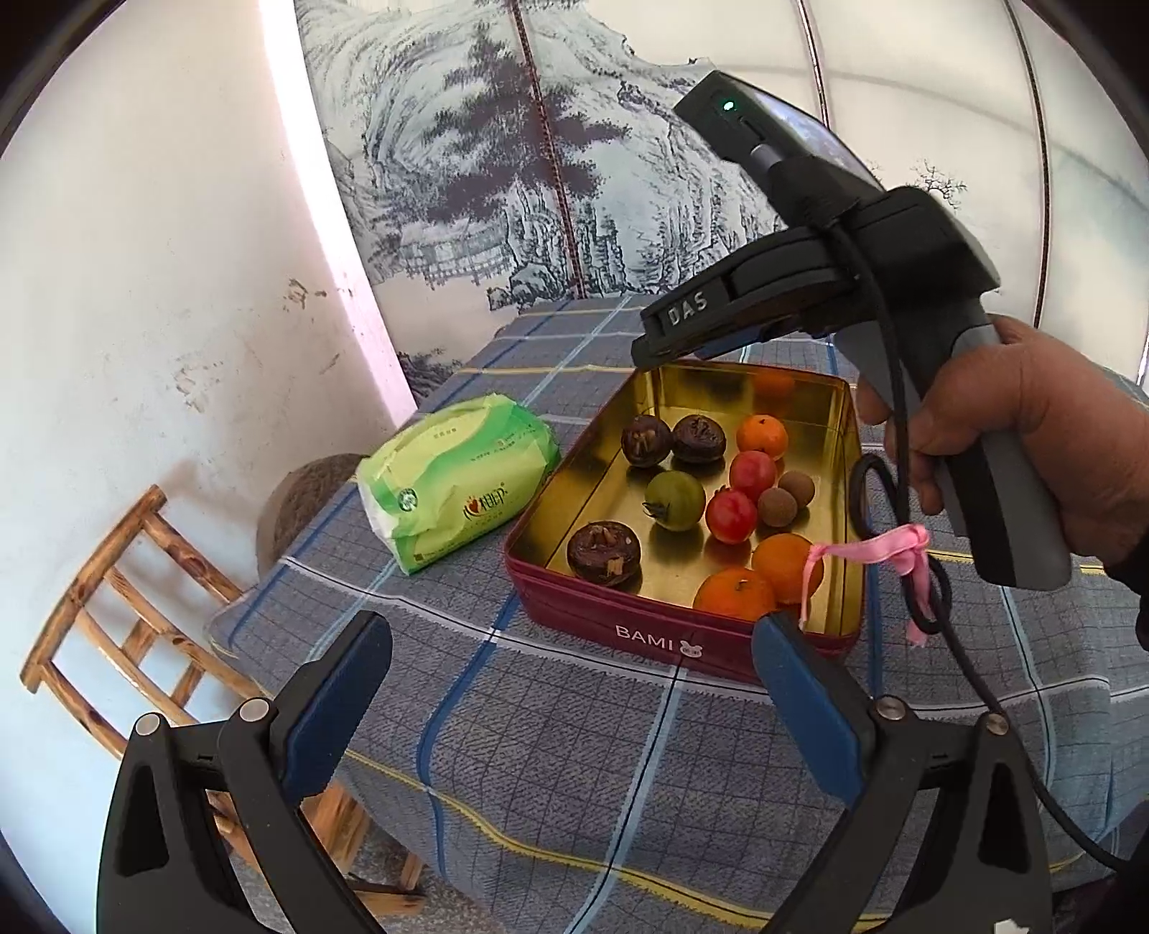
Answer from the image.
The distance between the camera and the tin comes out to nineteen centimetres.
Relative to the camera, the green packet sits at a depth of twenty-seven centimetres.
The estimate for the length of the green packet is fourteen centimetres.
The green packet at column 459, row 481 and the tin at column 671, row 635 are sixteen centimetres apart.
